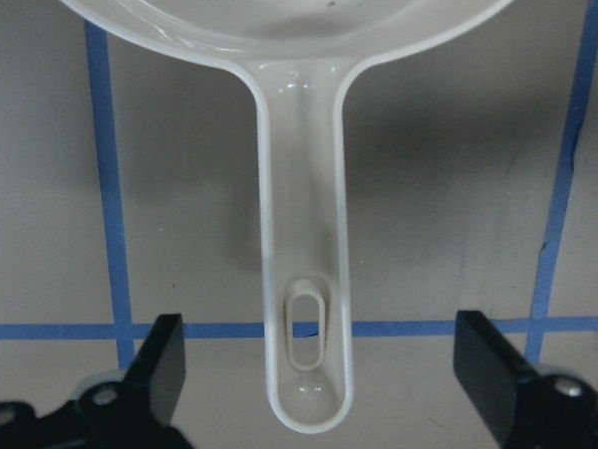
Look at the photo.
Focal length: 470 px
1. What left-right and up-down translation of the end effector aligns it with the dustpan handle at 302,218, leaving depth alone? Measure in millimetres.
6 mm to the left / 32 mm up
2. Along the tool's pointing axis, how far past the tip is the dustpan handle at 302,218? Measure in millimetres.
approximately 16 mm
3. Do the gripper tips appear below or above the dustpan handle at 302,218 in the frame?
below
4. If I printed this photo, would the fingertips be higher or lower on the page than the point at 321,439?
higher
